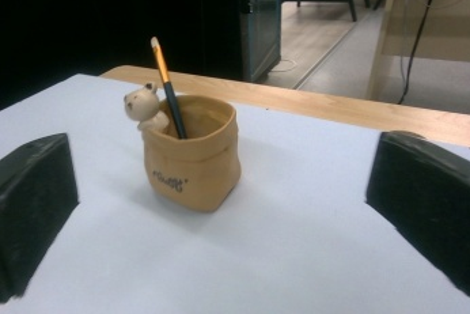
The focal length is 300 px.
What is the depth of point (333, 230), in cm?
22.1
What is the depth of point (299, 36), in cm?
271.7
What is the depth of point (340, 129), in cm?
32.2
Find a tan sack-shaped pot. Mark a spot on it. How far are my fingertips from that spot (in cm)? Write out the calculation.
Where the fingertips would meet: at (224, 167), depth ≈ 11.2 cm
Tan sack-shaped pot: at (192, 165), depth ≈ 21.9 cm
Ahead = object depth − fingertip depth = 21.9 − 11.2 = 10.7 cm
Right of the fingertips ≈ -1.5 cm
Down from the fingertips ≈ 0.4 cm
Straight-line distance = √(ahead² + right² + down²) = √(10.7² + (-1.5)² + 0.4²) = 10.8 cm
